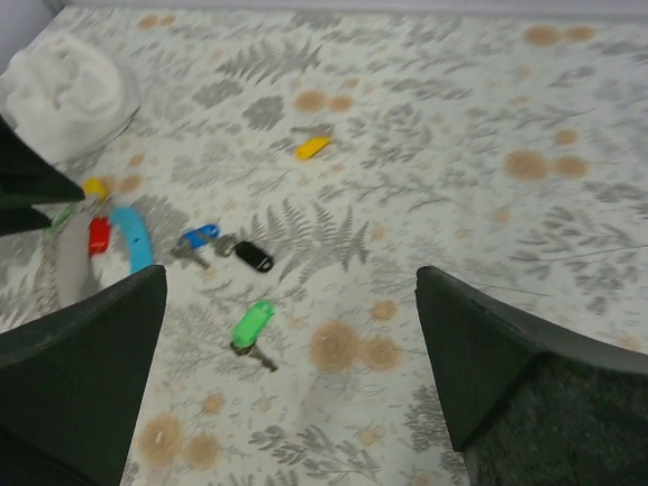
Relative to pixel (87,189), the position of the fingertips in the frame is lower.
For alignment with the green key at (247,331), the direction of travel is left.
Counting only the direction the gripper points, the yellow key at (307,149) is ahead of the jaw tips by 30.9 centimeters.
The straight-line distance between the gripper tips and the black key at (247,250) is 31.1 centimeters.
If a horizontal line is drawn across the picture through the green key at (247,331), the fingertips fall above it.
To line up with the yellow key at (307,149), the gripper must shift right.
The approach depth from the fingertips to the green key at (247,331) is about 10.3 centimeters.
